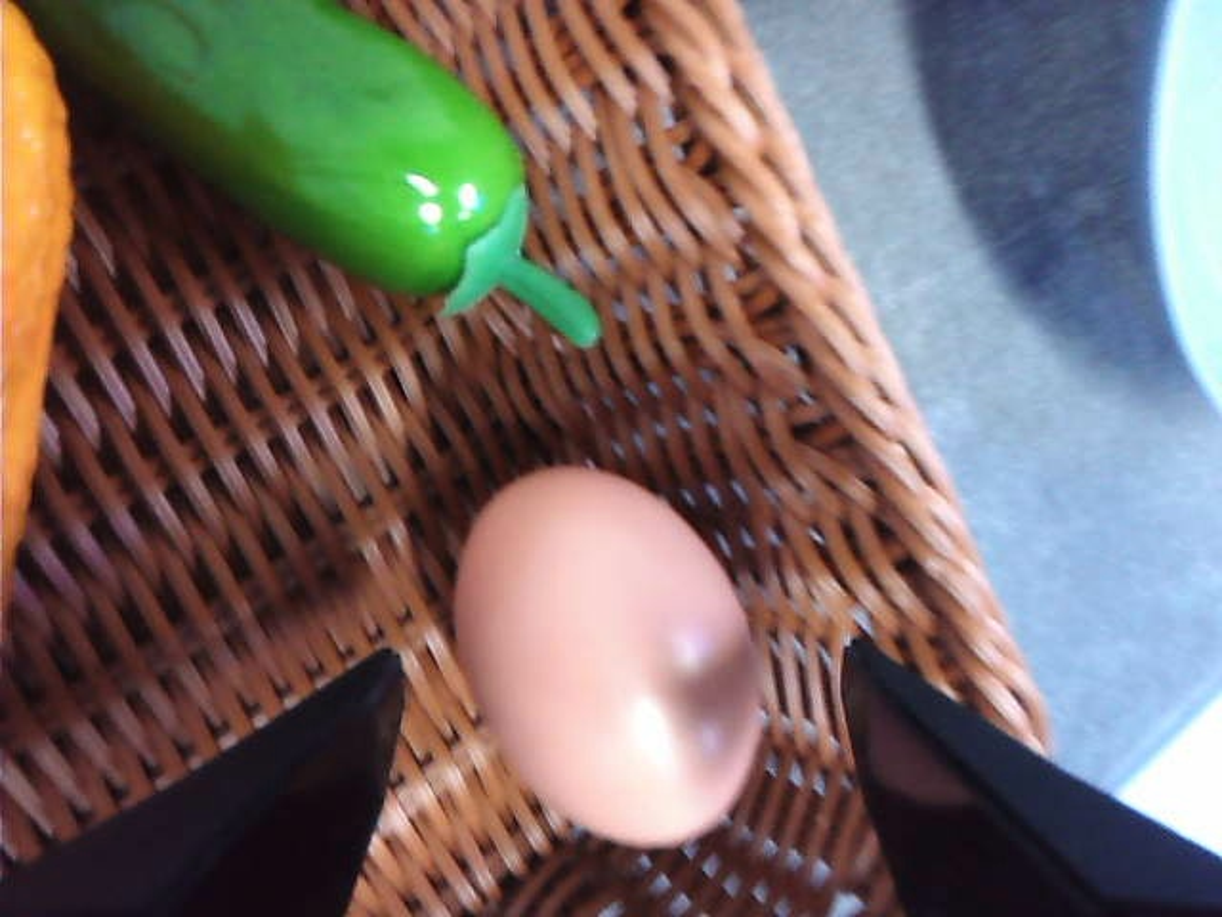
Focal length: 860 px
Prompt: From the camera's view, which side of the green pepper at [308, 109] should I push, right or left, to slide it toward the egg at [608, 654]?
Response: left

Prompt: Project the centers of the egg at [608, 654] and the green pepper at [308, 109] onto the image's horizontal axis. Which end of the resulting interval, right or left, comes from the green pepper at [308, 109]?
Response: left

